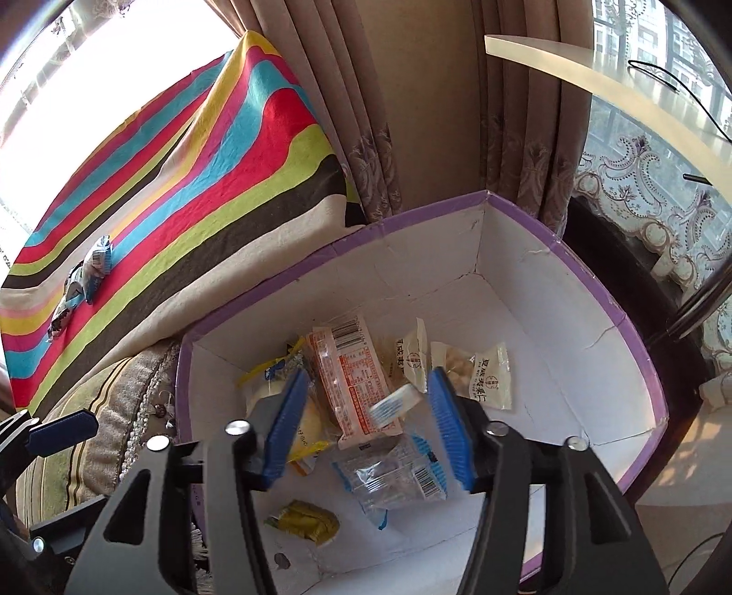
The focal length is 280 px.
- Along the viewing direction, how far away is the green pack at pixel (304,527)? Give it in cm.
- 19.1 centimetres
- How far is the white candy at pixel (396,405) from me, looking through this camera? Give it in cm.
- 18.6 centimetres
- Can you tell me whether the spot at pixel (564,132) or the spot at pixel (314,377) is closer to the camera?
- the spot at pixel (314,377)
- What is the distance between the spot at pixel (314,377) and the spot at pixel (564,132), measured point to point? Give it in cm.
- 65.2 centimetres
